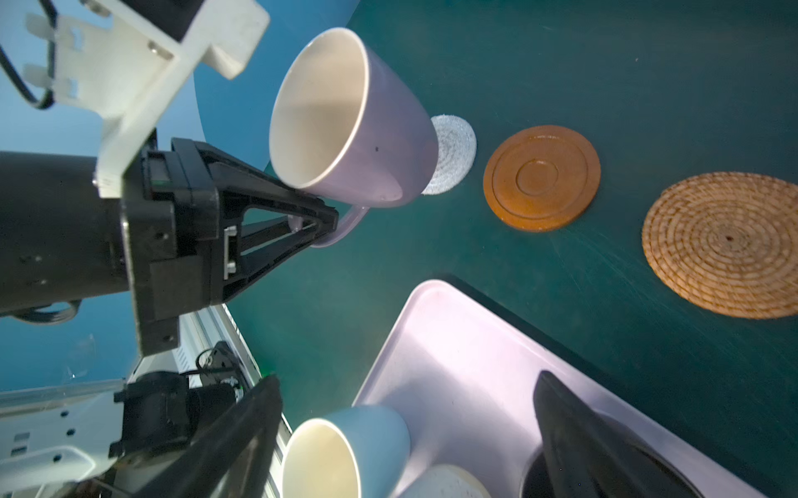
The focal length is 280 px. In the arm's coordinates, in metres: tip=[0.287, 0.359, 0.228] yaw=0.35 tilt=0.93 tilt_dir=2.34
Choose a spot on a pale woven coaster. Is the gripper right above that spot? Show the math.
Pale woven coaster: pixel (453, 150)
Spot straight below the gripper: (503, 356)
Error right in the picture ≈ -0.029 m
Error up in the picture ≈ 0.224 m
Picture right, in the arm's axes = (cos(yaw), sin(yaw)) = (cos(0.35), sin(0.35)) = (0.939, 0.343)
Picture up, in the arm's axes = (-sin(yaw), cos(yaw)) = (-0.343, 0.939)
Move = error right × picture right + error up × picture up = -0.029 × (0.939, 0.343) + 0.224 × (-0.343, 0.939) = (-0.104, 0.200) m
New position = tip + move = (0.287, 0.359) + (-0.104, 0.200) = (0.183, 0.559) m
Distance to move = √((-0.104)² + 0.200²) = 0.225 m
Lined up (within 0.02 m)? 0.225 ≥ 0.02, so no
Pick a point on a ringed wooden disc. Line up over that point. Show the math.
Ringed wooden disc: pixel (541, 177)
Spot straight below the gripper: (503, 356)
Error right in the picture ≈ 0.062 m
Error up in the picture ≈ 0.163 m
Picture right, in the arm's axes = (cos(yaw), sin(yaw)) = (cos(0.35), sin(0.35)) = (0.939, 0.343)
Picture up, in the arm's axes = (-sin(yaw), cos(yaw)) = (-0.343, 0.939)
Move = error right × picture right + error up × picture up = 0.062 × (0.939, 0.343) + 0.163 × (-0.343, 0.939) = (0.002, 0.174) m
New position = tip + move = (0.287, 0.359) + (0.002, 0.174) = (0.289, 0.533) m
Distance to move = √(0.002² + 0.174²) = 0.174 m
Lined up before the move (within 0.02 m)? 0.174 ≥ 0.02, so no
